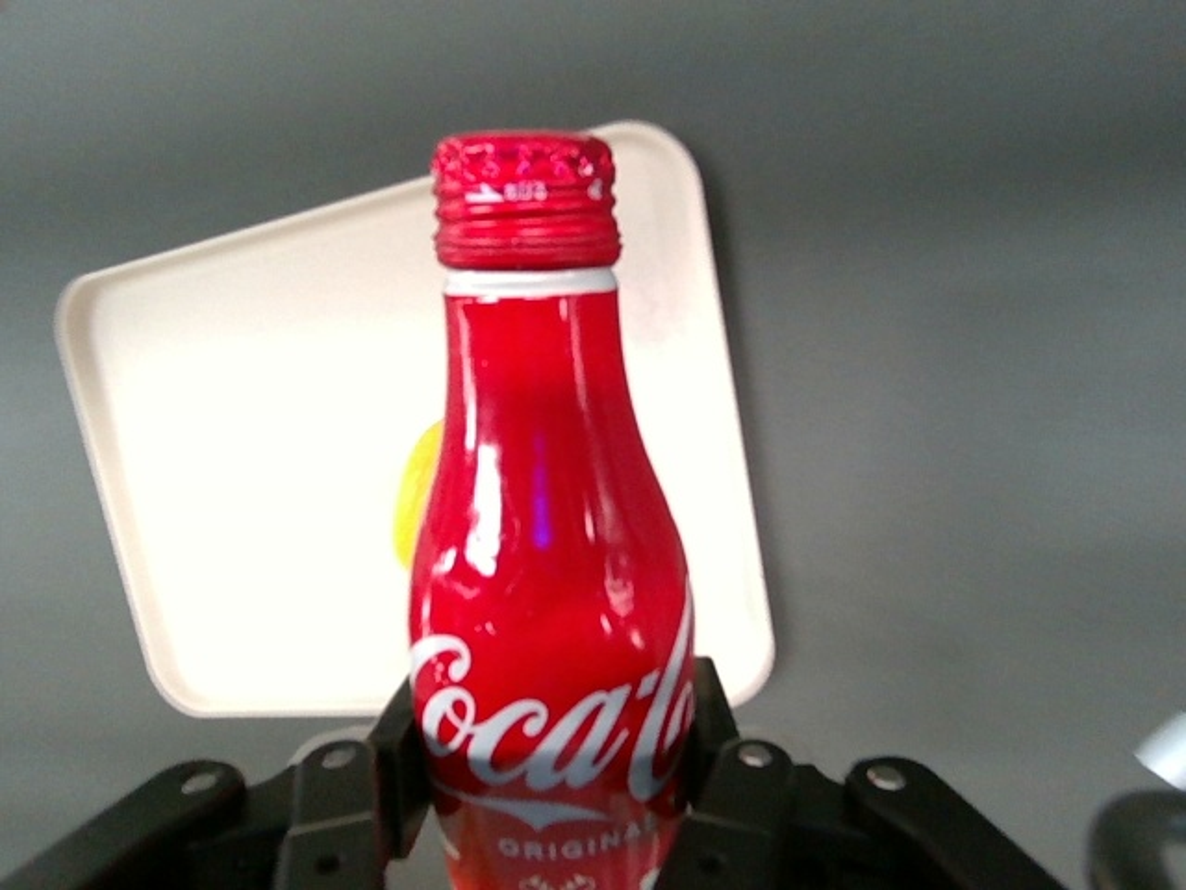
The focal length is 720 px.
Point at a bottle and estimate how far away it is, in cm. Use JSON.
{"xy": [549, 616], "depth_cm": 10.8}
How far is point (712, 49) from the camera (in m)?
0.30
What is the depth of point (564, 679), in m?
0.11
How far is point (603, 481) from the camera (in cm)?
10.9
